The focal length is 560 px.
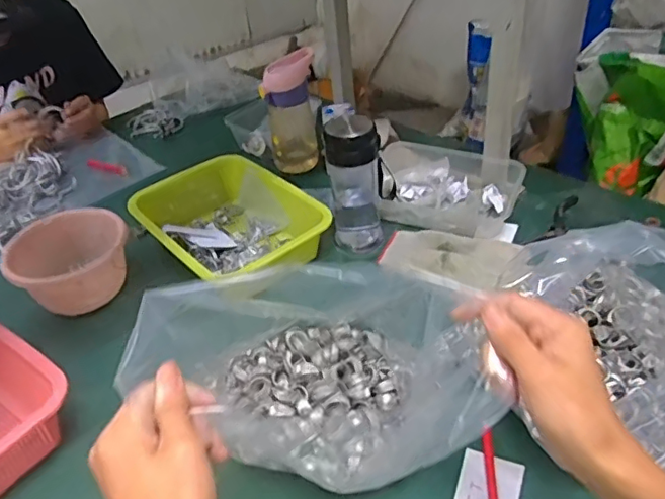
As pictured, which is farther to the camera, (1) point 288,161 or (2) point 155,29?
(2) point 155,29

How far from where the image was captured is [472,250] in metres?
0.740

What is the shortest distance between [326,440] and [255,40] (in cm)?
235.8

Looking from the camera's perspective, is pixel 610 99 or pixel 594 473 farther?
pixel 610 99

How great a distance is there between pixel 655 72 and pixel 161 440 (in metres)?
1.630

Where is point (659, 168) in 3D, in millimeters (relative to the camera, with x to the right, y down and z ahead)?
(930, -231, 1584)

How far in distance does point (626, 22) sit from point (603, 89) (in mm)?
305

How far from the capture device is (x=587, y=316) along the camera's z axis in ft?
1.819

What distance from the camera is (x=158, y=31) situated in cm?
216.8

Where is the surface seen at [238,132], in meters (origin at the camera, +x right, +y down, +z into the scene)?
(-0.175, -0.219, 1.049)

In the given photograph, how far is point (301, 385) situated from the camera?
548mm

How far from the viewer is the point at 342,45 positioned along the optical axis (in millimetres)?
1005

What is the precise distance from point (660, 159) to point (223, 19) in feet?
5.796

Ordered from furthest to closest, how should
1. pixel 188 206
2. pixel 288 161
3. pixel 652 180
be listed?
pixel 652 180, pixel 288 161, pixel 188 206

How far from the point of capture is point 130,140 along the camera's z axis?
1.130 metres

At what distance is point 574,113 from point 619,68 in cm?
34.1

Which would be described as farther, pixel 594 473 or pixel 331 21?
pixel 331 21

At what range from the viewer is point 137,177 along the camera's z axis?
1.022m

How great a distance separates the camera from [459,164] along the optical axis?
2.929 feet

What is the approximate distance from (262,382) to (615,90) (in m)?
1.550

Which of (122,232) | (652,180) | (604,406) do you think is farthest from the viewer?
(652,180)

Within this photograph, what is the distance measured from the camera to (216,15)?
235.7cm

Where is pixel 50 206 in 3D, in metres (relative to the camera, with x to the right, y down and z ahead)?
(-0.467, -0.071, 0.941)
